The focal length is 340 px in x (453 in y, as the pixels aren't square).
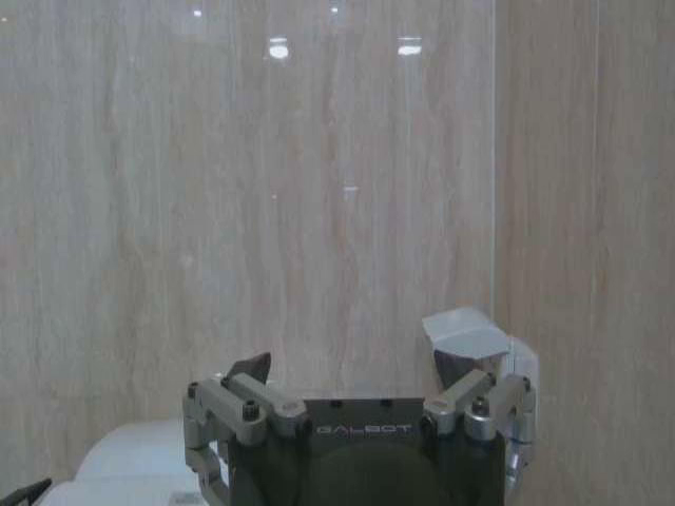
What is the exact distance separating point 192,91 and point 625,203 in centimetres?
61.5

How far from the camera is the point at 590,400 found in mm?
381

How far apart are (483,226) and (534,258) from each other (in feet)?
0.388

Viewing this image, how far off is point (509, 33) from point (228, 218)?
0.512 metres

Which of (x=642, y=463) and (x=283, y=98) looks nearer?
(x=642, y=463)

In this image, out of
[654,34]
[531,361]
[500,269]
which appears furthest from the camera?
[500,269]

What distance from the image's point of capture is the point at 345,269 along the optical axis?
600 mm

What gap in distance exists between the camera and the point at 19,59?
59.5 centimetres

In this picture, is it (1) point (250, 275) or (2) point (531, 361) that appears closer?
(2) point (531, 361)

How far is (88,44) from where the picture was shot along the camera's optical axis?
58.9cm

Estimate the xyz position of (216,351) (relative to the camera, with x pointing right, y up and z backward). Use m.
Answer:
(-0.224, -0.124, -0.611)

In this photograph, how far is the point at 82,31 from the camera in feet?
1.932

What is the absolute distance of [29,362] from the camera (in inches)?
24.25

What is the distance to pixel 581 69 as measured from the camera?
1.278 ft

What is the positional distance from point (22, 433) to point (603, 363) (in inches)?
35.72

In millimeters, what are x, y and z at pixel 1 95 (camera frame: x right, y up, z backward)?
(-595, 214, -599)

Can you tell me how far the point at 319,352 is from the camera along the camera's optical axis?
23.95 inches
